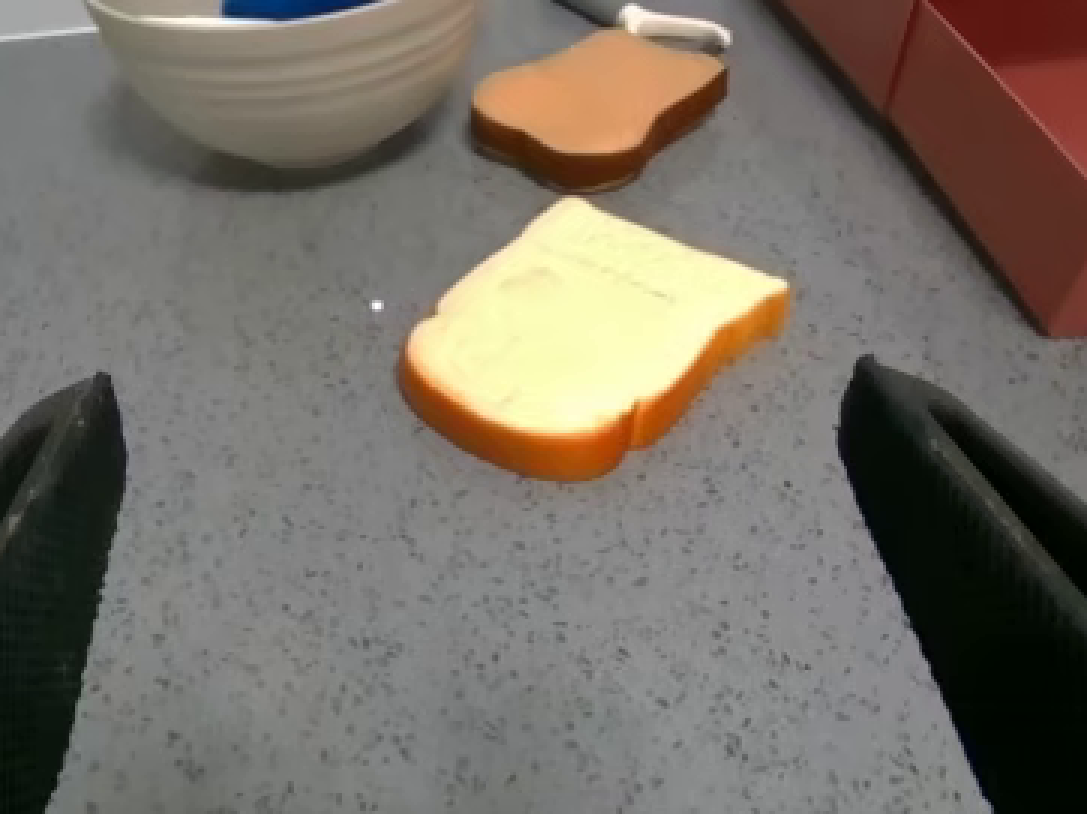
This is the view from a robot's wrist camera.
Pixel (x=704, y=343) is 2.0 cm above the countertop.
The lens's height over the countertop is 25.8 cm.
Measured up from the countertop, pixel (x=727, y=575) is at 0.0 cm.
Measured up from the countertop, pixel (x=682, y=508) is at 0.0 cm.
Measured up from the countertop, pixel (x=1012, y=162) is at 4.2 cm.
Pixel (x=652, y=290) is 2.1 cm above the countertop.
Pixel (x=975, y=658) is 17.3 cm above the countertop.
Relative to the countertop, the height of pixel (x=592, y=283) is 2.1 cm.
